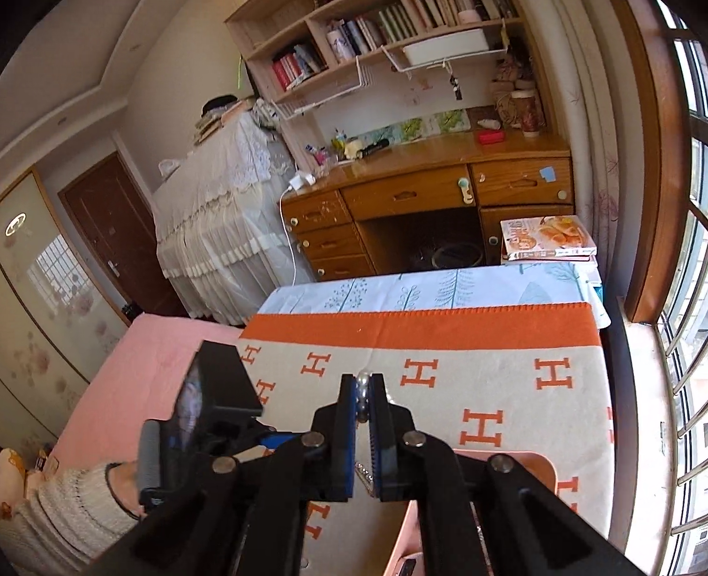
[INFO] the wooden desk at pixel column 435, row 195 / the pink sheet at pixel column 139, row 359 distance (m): 1.492
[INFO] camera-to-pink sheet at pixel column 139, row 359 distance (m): 1.092
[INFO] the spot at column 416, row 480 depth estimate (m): 0.061
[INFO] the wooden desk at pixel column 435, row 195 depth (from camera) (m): 0.911
